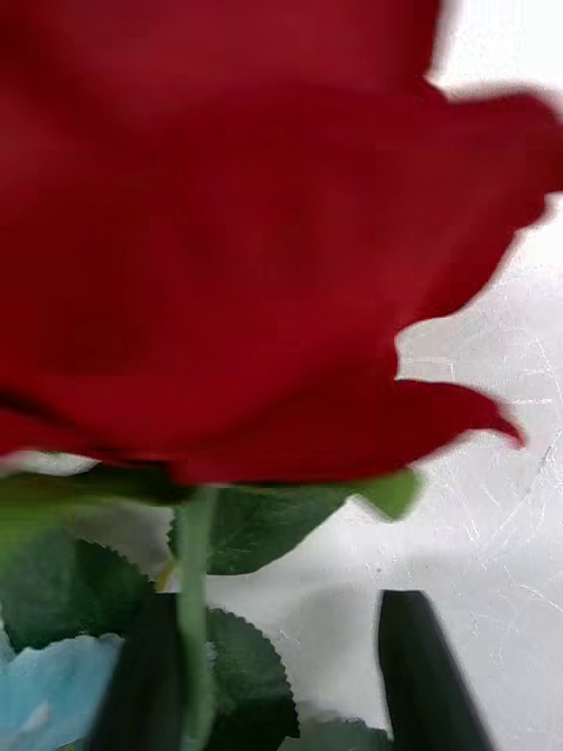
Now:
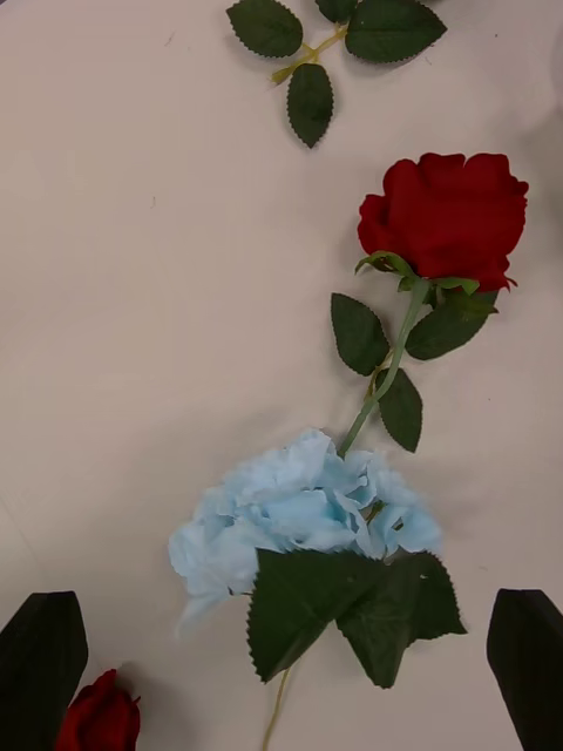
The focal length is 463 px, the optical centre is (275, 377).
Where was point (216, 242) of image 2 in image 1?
out of view
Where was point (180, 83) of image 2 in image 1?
out of view
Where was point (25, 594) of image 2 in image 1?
out of view
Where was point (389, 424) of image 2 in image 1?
out of view
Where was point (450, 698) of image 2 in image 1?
out of view
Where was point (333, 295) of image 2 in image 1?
out of view
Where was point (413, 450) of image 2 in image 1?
out of view
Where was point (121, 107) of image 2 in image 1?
out of view
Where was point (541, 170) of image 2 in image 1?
out of view
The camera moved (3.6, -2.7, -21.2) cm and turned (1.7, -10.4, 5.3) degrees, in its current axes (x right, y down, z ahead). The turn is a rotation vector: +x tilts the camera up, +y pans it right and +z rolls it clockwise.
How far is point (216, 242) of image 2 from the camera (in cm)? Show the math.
Match in image 1: out of view, so can't triangulate
Depth ≈ 30.3 cm
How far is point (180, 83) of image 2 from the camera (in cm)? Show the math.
Match in image 1: out of view, so can't triangulate
Depth ≈ 29.0 cm
